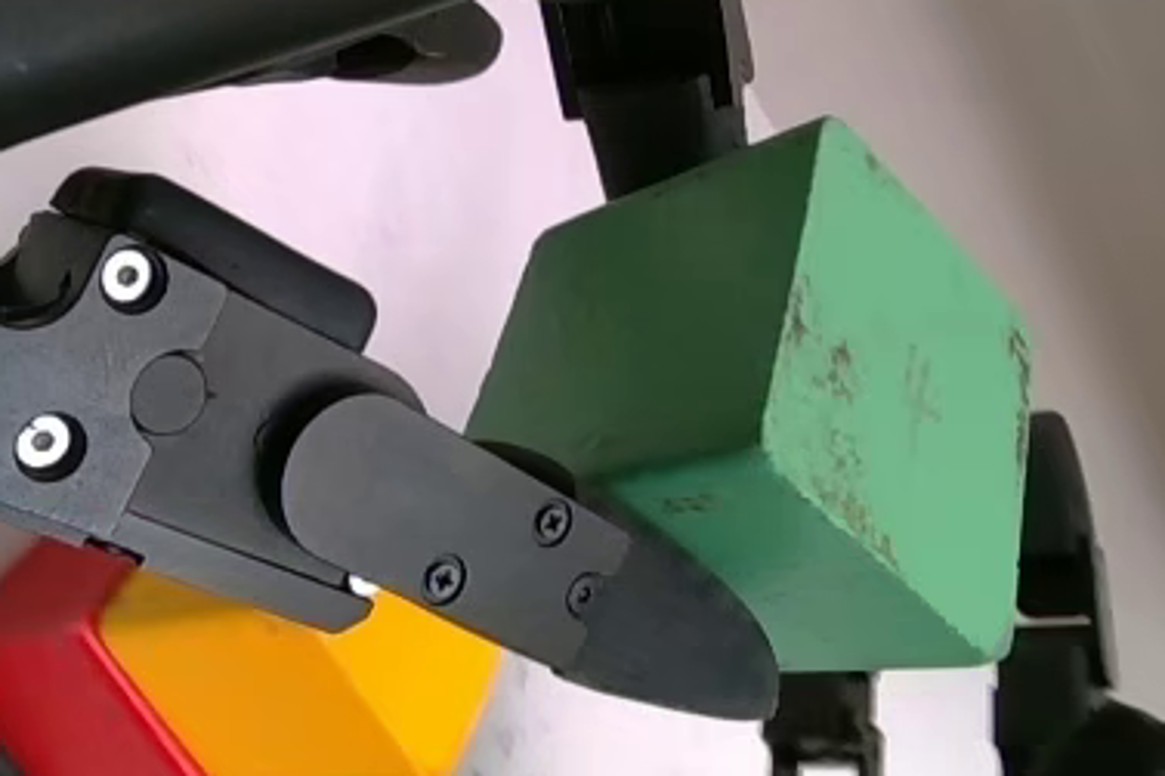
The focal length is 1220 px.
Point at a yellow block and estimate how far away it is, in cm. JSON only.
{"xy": [282, 706], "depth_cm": 19.4}
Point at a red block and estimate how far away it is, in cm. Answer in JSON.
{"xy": [23, 653], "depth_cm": 21.3}
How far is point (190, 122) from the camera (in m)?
0.303
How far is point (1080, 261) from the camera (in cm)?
63.2
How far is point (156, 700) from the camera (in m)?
0.208
